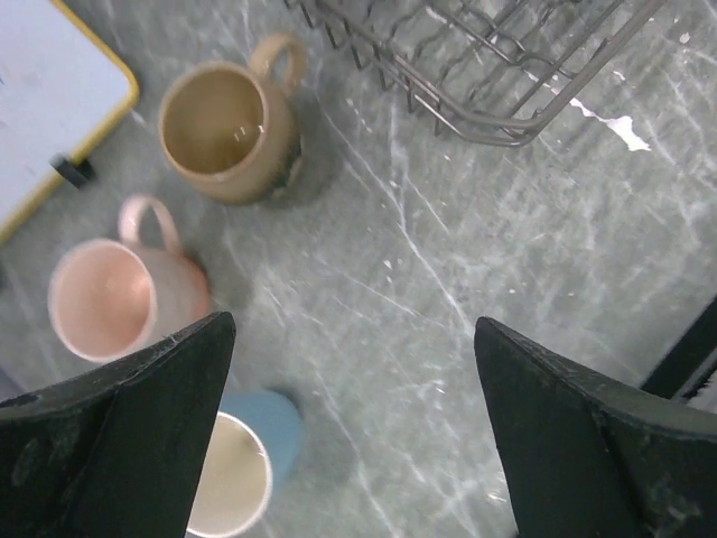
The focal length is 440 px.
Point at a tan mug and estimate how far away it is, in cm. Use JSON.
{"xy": [230, 135], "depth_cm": 37.3}
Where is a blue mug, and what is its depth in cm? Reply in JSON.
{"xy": [258, 434], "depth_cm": 27.9}
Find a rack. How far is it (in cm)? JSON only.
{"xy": [494, 72], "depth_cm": 35.7}
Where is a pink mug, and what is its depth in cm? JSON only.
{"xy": [120, 296], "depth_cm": 37.3}
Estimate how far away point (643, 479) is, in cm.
6.6
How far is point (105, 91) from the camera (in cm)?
38.5
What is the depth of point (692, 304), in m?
0.33
